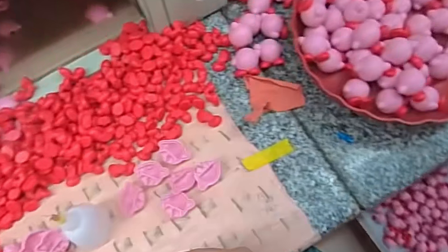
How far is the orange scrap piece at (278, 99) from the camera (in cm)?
40.6
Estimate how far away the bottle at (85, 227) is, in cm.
34.7
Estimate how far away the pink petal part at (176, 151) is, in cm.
39.7
